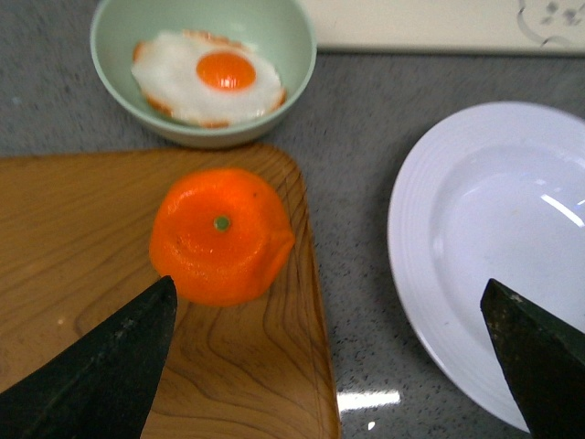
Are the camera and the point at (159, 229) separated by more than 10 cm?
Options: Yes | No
Yes

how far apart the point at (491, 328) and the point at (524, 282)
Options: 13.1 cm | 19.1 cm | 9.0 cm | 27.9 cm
19.1 cm

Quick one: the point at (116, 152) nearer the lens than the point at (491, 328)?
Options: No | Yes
No

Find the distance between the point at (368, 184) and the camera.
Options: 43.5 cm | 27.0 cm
27.0 cm

